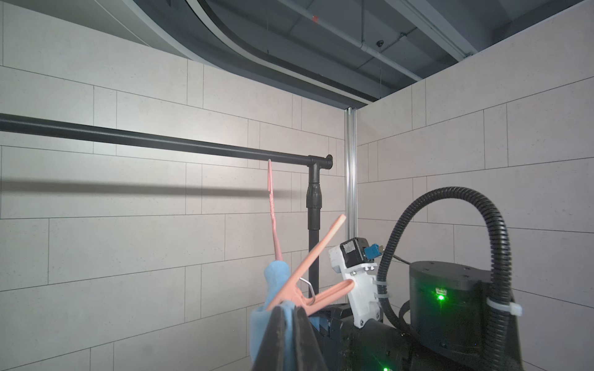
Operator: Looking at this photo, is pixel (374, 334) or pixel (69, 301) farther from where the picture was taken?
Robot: The farther one is pixel (69, 301).
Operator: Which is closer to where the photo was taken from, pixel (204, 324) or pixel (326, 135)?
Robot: Pixel (204, 324) is the nearer one.
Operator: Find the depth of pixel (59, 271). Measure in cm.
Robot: Estimated at 40.3 centimetres.
